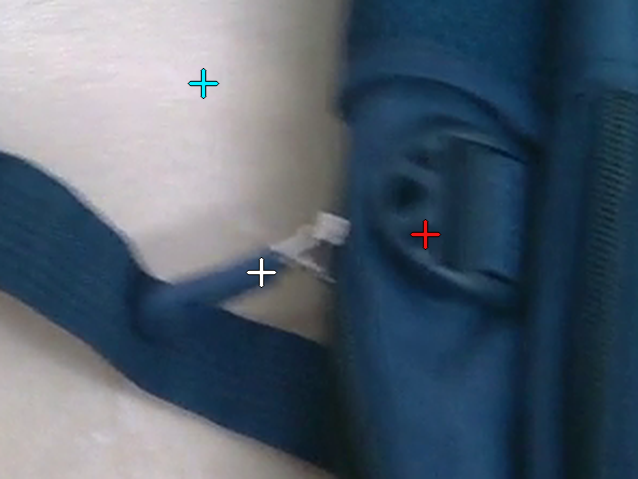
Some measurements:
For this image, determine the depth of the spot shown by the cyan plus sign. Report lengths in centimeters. Approximately 19.5 centimeters.
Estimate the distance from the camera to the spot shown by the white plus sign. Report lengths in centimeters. Approximately 17.4 centimeters.
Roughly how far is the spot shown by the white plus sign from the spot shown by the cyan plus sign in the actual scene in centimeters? Approximately 5.0 centimeters.
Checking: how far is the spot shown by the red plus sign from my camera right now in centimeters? Approximately 16.5 centimeters.
